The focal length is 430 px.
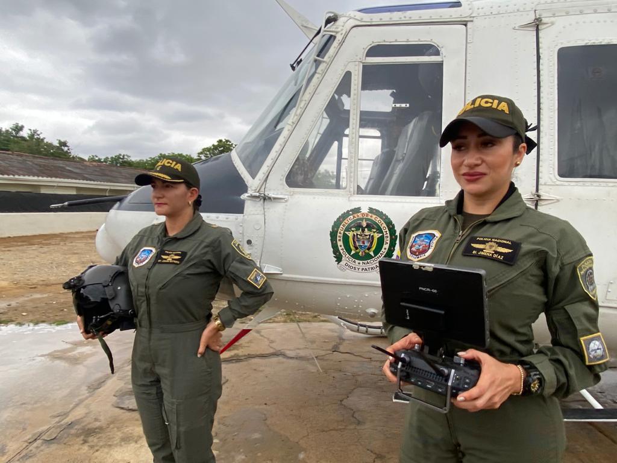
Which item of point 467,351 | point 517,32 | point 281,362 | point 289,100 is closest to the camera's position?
point 467,351

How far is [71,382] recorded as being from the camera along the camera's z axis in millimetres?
4094

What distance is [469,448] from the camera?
134cm

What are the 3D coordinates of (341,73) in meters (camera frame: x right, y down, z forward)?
(0.22, -1.05, 2.83)

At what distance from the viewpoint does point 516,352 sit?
1294 millimetres

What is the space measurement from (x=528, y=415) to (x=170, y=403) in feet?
5.37

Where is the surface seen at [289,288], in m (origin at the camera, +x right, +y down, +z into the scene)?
(-0.12, 0.37, 2.81)

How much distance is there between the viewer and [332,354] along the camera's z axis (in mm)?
5133

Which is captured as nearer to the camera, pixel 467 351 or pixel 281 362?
pixel 467 351

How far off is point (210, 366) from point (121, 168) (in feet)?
89.2

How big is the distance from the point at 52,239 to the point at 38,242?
1000 mm

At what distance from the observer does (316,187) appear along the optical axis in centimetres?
283

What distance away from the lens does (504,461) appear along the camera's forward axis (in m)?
1.30

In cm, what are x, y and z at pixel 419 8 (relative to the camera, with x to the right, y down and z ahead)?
(72, -143, 275)

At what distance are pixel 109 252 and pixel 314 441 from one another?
213 centimetres

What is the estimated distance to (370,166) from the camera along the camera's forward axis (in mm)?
2795

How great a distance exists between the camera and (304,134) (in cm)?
287

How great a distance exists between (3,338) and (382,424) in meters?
4.80

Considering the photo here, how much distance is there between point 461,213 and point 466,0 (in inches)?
75.9

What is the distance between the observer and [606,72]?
2.49m

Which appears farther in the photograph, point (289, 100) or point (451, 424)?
point (289, 100)

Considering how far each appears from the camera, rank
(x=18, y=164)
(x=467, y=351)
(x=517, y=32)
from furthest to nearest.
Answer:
1. (x=18, y=164)
2. (x=517, y=32)
3. (x=467, y=351)
